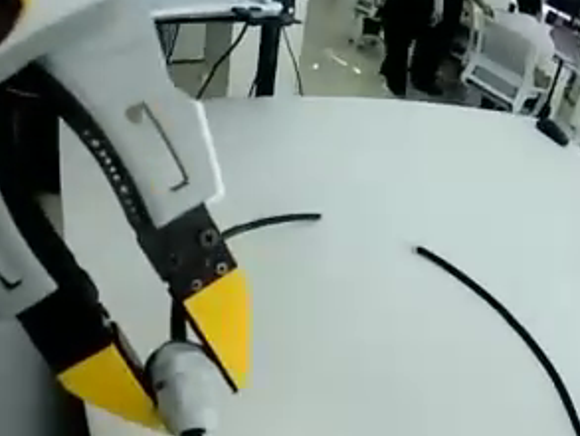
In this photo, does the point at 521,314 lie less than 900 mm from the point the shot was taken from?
Yes
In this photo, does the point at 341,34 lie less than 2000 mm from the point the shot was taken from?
No
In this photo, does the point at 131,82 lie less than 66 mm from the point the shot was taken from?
No
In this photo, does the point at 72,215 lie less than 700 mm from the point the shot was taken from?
Yes
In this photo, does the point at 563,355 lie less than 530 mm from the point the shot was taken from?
Yes
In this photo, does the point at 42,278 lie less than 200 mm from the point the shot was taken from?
Yes
